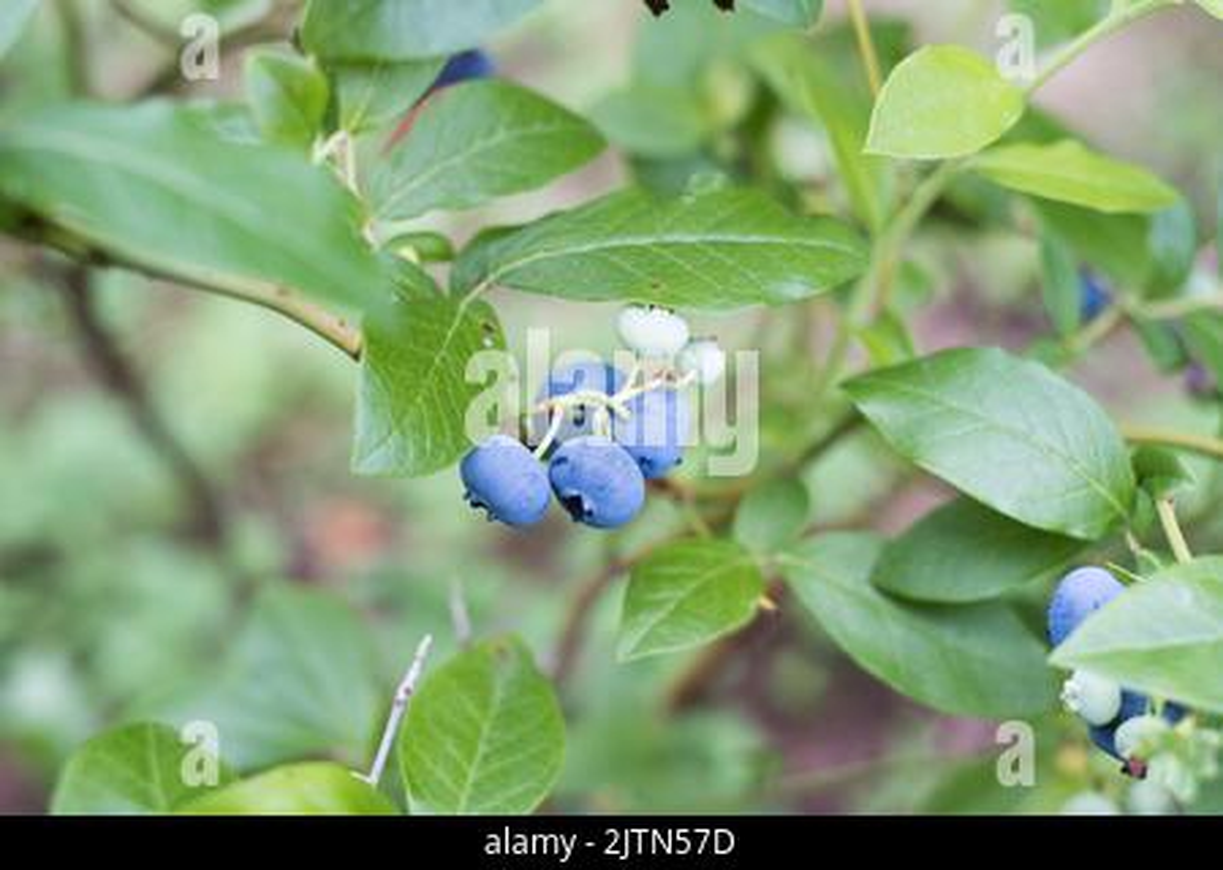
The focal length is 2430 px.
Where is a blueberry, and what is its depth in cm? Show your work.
Position in the image: (596, 482)
Opposite edges: (558, 449), (634, 515)
Size in pixels = sqrt((634 - 558)^2 + (515 - 449)^2) = 101 px
Physical size ≈ 1.3 cm
Distance = focal length * physical size / size in pixels = 2430 * 1.3 / 101 = 31.3 cm
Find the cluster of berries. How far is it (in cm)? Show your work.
Position in the image: (599, 430)
Opposite edges: (490, 517), (716, 341)
Size in pixels = sqrt((716 - 490)^2 + (517 - 341)^2) = 286 px
Physical size ≈ 3.9 cm
Distance = focal length * physical size / size in pixels = 2430 * 3.9 / 286 = 33.1 cm
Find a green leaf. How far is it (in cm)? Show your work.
Position in the image: (669, 251)
Opposite edges: (457, 262), (860, 251)
Size in pixels = sqrt((860 - 457)^2 + (262 - 251)^2) = 403 px
Physical size ≈ 5.6 cm
Distance = focal length * physical size / size in pixels = 2430 * 5.6 / 403 = 33.8 cm
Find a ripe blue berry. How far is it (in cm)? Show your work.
Position in the image: (506, 482)
Opposite edges: (474, 449), (542, 517)
Size in pixels = sqrt((542 - 474)^2 + (517 - 449)^2) = 96 px
Physical size ≈ 1.3 cm
Distance = focal length * physical size / size in pixels = 2430 * 1.3 / 96 = 32.9 cm
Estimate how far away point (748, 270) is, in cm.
33.4
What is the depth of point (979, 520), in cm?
37.0
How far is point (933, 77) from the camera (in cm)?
33.2
